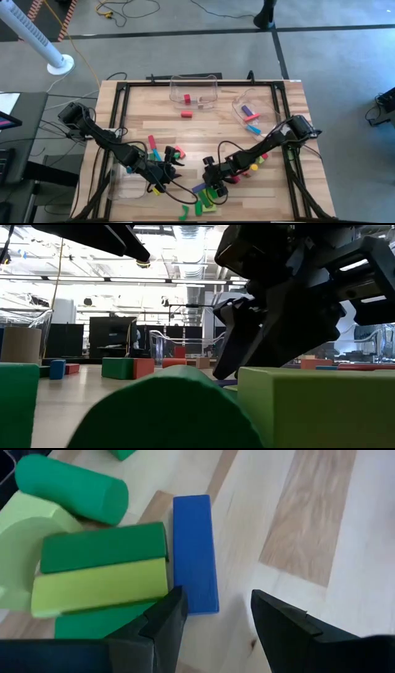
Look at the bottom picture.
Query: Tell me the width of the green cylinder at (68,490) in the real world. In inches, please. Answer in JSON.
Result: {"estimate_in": 1.0}
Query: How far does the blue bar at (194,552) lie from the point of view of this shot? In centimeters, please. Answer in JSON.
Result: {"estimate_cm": 11.5}
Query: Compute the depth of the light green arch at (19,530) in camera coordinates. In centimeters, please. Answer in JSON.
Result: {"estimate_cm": 10.9}
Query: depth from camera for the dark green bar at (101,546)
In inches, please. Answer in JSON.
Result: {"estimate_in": 4.4}
